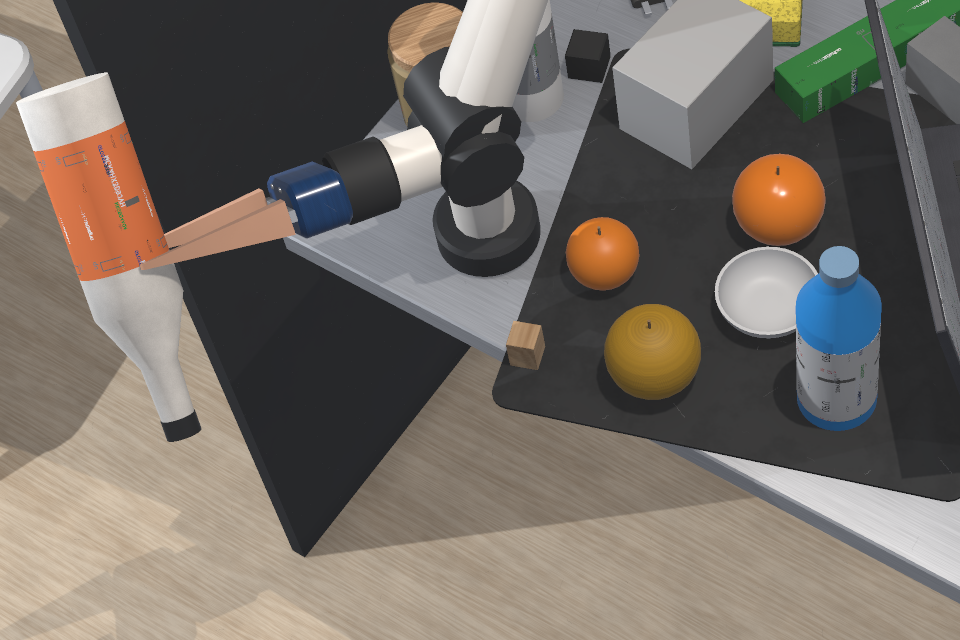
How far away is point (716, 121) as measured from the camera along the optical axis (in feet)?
6.387

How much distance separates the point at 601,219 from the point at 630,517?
34.82 inches

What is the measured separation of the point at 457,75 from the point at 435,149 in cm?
6.7

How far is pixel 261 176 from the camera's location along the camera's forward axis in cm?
223.6

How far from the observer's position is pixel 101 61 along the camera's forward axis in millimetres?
1927

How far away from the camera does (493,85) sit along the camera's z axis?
5.703 ft

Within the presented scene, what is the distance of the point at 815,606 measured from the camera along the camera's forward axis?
2.589 m

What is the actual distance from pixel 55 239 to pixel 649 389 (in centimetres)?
147.6

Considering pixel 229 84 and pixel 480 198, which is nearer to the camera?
pixel 480 198

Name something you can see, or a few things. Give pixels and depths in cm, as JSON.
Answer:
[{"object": "bottle", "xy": [837, 343], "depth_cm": 167.8}, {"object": "bowl", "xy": [762, 290], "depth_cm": 187.1}]

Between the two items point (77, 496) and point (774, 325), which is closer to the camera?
point (774, 325)

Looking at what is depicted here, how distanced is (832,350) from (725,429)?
152 millimetres

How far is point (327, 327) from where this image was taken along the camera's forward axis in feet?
8.203

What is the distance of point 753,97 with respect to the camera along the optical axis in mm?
1985

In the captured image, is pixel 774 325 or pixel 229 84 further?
pixel 229 84

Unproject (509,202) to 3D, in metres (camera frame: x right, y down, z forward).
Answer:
(0.026, -0.103, 1.890)

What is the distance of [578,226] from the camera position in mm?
1884

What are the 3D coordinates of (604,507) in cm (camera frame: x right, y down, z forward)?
(15.6, 23.5, 270.0)
